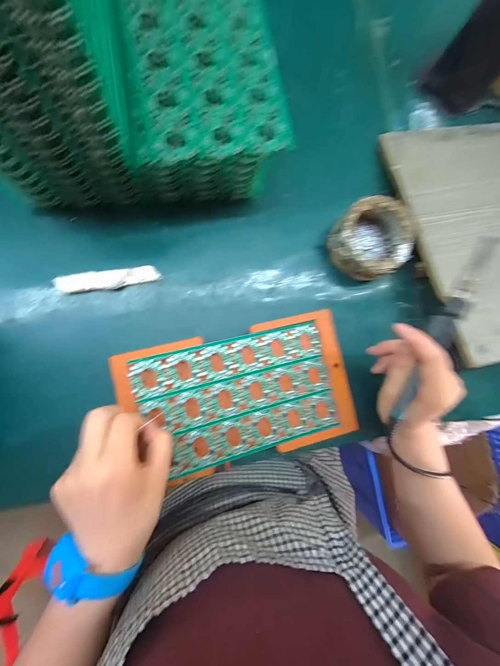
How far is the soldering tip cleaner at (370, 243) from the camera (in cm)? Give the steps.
Edges: (326, 238), (415, 238)
True size ≈ 10.3 cm
Size in pixels = 415 - 326 = 89 px
Focal length ≈ 270 px
Distance = focal length * true size / size in pixels = 270 * 10.3 / 89 = 31.2 cm
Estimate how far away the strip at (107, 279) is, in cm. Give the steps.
Edges: (54, 286), (161, 275)
True size ≈ 11.6 cm
Size in pixels = sqrt((161 - 54)^2 + (286 - 275)^2) = 108 px
Distance = focal length * true size / size in pixels = 270 * 11.6 / 108 = 29.0 cm
